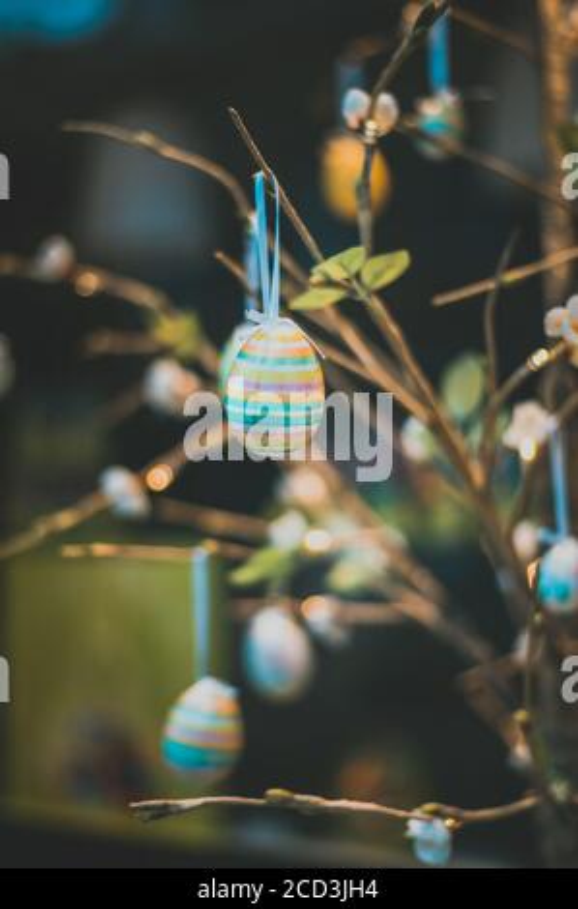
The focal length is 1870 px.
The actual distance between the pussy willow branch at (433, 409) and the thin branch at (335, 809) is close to 18.7 centimetres.
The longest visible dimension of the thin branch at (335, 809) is 16.6 centimetres.
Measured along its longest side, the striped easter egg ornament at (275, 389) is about 5.9 centimetres.
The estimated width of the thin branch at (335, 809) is 0.5 centimetres.
